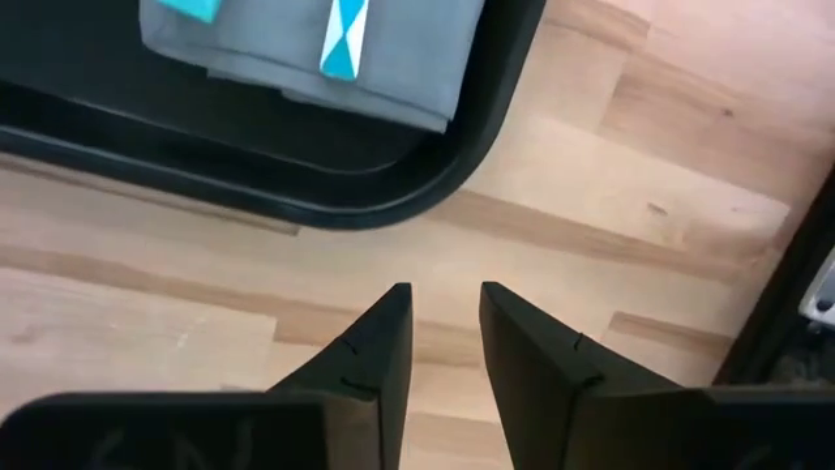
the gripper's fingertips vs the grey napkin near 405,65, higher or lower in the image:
Lower.
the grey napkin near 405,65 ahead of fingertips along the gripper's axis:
92 mm.
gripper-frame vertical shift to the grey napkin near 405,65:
58 mm up.
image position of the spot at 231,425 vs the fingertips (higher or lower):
Lower.
